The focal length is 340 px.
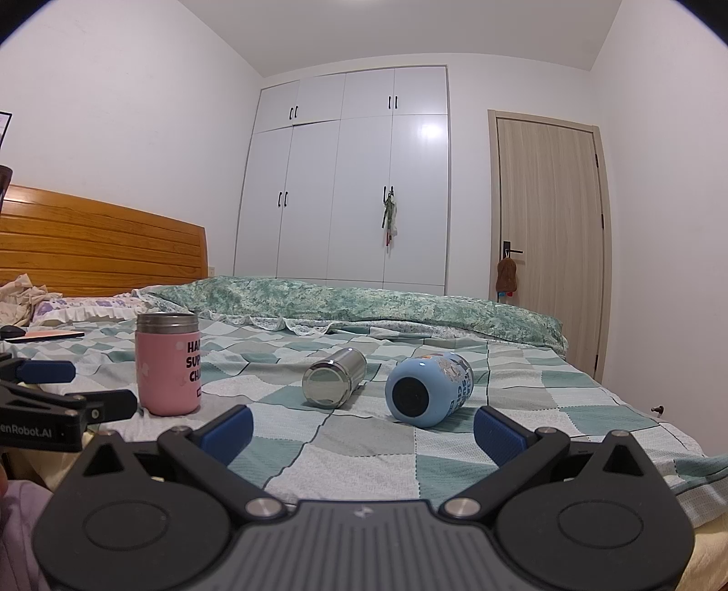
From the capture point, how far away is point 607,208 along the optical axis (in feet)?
6.224

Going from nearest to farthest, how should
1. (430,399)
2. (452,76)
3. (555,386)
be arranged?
(430,399), (555,386), (452,76)

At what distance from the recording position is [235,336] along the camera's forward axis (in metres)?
0.966

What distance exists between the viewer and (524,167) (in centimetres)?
205.3

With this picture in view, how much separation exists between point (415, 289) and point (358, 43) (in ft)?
7.206

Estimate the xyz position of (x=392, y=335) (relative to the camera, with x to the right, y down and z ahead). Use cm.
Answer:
(8.4, 2.2, 106.8)

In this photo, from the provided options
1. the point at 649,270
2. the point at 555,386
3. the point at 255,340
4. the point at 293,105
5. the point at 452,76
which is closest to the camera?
the point at 555,386

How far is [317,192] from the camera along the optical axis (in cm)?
247.2

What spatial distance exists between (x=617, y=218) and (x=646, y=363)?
3.572 ft

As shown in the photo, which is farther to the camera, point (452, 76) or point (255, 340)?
point (452, 76)

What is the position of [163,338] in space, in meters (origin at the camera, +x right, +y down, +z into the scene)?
(-0.216, 0.011, 0.315)

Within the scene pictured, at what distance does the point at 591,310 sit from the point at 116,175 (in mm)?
3173

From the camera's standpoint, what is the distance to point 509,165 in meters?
2.082

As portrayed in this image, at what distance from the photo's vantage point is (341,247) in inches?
96.33

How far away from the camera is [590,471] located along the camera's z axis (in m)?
0.061

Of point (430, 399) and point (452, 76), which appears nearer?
point (430, 399)

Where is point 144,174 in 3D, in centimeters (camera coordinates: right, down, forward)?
(-137.7, -95.4, 160.8)

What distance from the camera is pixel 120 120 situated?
1303 mm

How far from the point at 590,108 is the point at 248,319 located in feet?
9.589

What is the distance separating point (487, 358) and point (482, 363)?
2.15 inches

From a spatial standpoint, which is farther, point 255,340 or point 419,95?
point 419,95

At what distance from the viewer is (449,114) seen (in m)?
2.163

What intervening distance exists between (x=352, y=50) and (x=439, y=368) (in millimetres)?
3081
